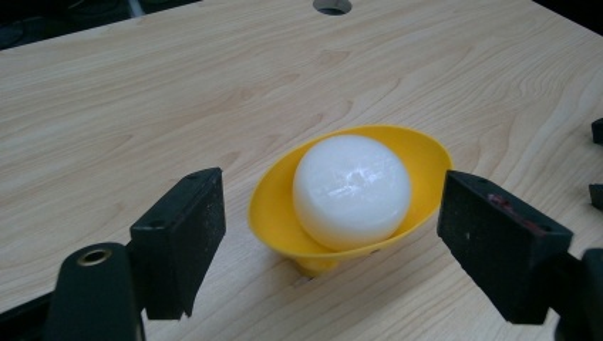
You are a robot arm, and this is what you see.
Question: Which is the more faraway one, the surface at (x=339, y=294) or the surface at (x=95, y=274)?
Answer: the surface at (x=339, y=294)

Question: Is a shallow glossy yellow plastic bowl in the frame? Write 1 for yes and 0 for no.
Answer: 1

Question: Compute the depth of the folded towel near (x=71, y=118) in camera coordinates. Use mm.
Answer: I don't see a folded towel.

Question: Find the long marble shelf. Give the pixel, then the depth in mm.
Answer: This image doesn't seem to have a long marble shelf in it.

